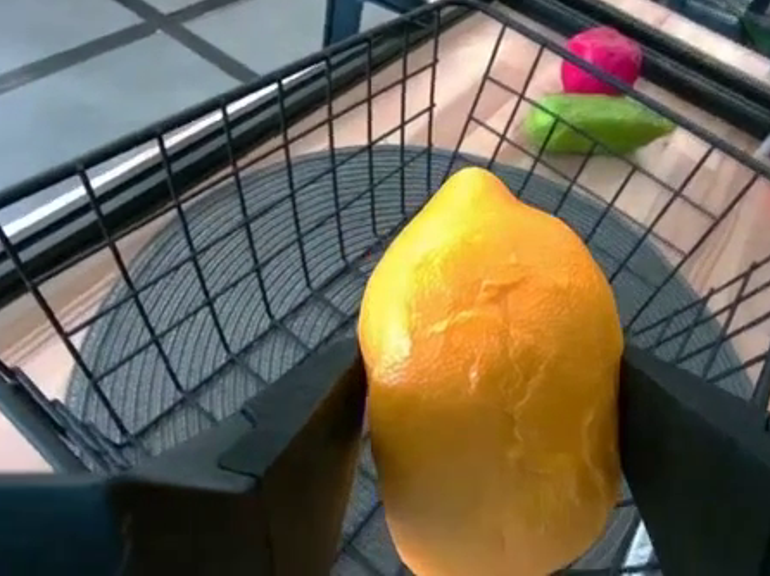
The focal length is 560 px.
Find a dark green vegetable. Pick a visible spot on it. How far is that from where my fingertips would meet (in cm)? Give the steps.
Where the fingertips would meet: at (495, 368), depth: about 11.0 cm
Dark green vegetable: at (622, 125), depth: about 44.0 cm
Ahead = object depth - fingertip depth = 44.0 - 11.0 = 33.0 cm
Right of the fingertips: about 13.1 cm
Down from the fingertips: about -13.4 cm
Distance = sqrt(ahead^2 + right^2 + down^2) = sqrt(33.0^2 + 13.1^2 + (-13.4)^2) = 37.9 cm
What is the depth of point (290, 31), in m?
2.055
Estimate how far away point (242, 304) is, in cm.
30.4
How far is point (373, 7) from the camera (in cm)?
52.4
